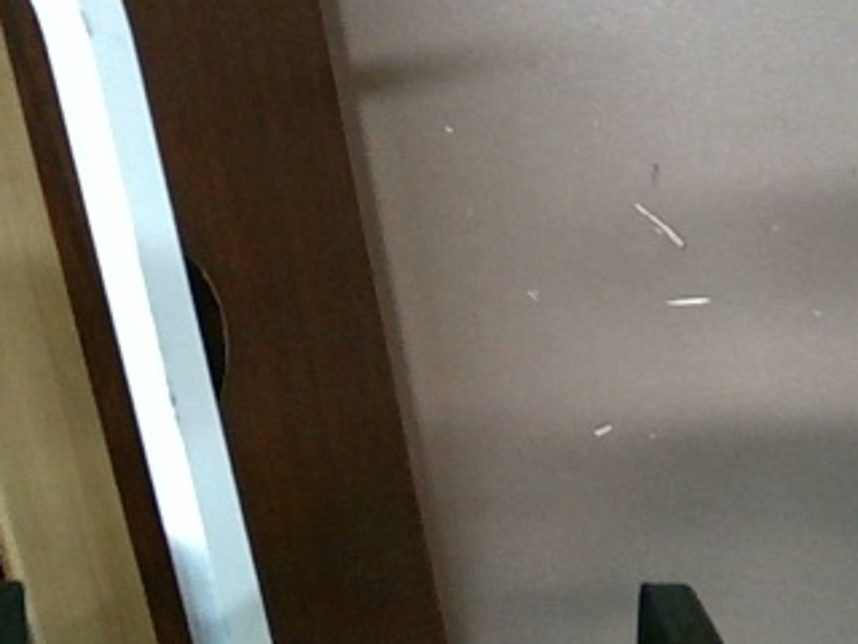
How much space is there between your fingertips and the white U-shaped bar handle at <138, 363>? Estimated at 5.0 centimeters.
